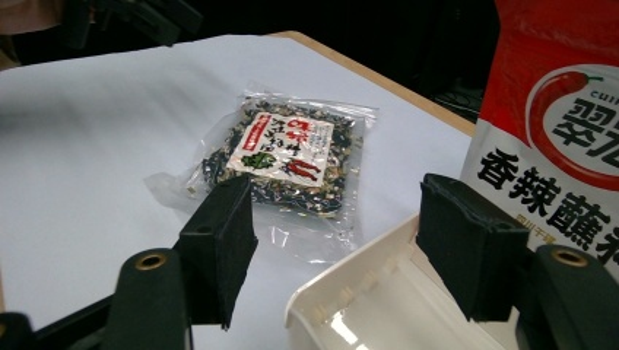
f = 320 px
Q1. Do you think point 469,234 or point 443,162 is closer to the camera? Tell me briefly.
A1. That's point 469,234.

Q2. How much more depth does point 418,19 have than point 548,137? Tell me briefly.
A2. Around 1259 mm, I think.

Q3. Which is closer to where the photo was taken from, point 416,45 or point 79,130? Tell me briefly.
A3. Point 79,130 is nearer the lens.

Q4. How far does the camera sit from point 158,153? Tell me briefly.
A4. I'd estimate 356 mm.

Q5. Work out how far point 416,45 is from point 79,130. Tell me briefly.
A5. Somewhere around 1513 mm.

